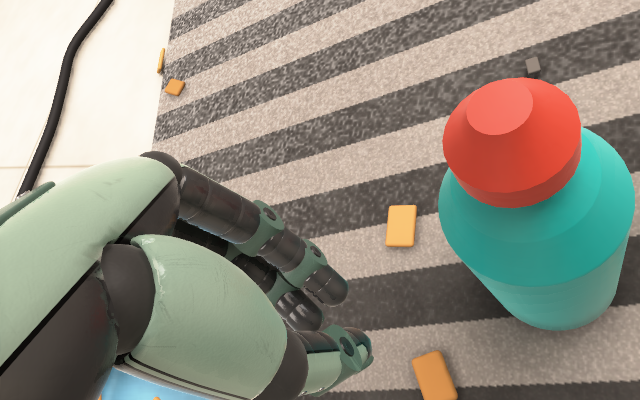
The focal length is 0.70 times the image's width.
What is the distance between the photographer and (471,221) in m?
0.152

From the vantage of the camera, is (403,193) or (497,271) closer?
(497,271)

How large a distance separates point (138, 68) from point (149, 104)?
0.251ft

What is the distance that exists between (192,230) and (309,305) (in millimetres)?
49

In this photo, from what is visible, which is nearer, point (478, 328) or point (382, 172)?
point (478, 328)

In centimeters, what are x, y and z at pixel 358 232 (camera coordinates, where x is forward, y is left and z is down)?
(33.4, -2.8, 2.4)

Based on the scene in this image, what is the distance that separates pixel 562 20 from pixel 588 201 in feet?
0.775

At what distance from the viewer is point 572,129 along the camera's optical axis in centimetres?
11.7

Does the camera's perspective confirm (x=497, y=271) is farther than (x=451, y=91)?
No

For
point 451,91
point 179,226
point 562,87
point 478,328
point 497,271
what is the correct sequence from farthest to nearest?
point 451,91, point 562,87, point 478,328, point 497,271, point 179,226

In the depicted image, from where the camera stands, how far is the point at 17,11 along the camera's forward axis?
0.893 meters

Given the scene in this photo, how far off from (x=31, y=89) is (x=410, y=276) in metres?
0.712

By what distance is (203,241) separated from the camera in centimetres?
14.2

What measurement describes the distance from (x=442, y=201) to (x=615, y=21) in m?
0.225

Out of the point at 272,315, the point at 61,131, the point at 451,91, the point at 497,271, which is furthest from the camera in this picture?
the point at 61,131

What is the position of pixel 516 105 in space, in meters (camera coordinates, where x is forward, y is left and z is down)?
(0.114, -0.049, -0.024)

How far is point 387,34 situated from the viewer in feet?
1.281

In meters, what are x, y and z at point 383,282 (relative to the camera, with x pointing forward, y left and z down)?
(0.311, -0.043, 0.057)

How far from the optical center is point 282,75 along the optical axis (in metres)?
0.436

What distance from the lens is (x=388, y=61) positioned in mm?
379

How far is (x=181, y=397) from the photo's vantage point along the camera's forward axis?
0.354 metres

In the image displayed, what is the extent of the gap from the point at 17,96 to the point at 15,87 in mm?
30

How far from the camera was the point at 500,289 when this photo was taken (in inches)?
7.01
